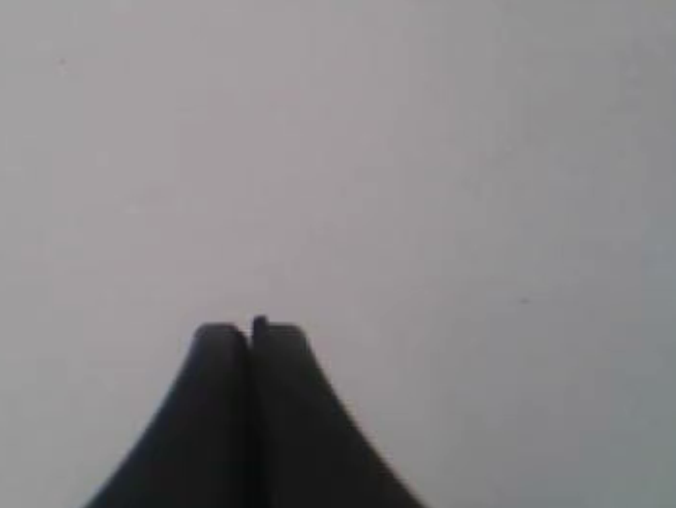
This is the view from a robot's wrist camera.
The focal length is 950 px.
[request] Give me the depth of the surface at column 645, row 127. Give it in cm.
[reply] The surface at column 645, row 127 has a depth from the camera of 27.4 cm.
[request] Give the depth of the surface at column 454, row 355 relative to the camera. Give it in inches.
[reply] The estimated depth of the surface at column 454, row 355 from the camera is 9.4 in.
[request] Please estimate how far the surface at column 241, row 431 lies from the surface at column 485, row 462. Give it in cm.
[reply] Between the surface at column 241, row 431 and the surface at column 485, row 462, the distance is 14.1 cm.
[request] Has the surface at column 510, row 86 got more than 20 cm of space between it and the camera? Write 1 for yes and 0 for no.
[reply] 1
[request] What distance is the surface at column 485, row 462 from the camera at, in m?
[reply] The surface at column 485, row 462 sits 0.224 m from the camera.
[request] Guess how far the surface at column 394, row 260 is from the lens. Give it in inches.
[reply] Relative to the camera, the surface at column 394, row 260 sits at a depth of 10.0 in.
